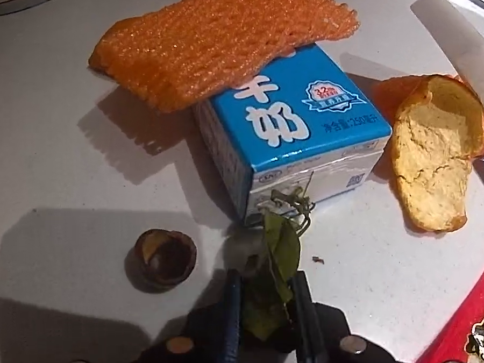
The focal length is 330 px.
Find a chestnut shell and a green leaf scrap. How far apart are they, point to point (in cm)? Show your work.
Chestnut shell: at (165, 258), depth ≈ 12.0 cm
Green leaf scrap: at (273, 280), depth ≈ 11.3 cm
Difference in the image plane ≈ 4.1 cm
Depth difference = 12.0 - 11.3 = 0.7 cm
Straight-line distance = sqrt(difference in the image plane^2 + depth difference^2) = sqrt(4.1^2 + 0.7^2) = 4.2 cm
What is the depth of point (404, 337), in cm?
12.8
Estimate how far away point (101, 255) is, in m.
0.129
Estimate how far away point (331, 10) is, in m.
0.150
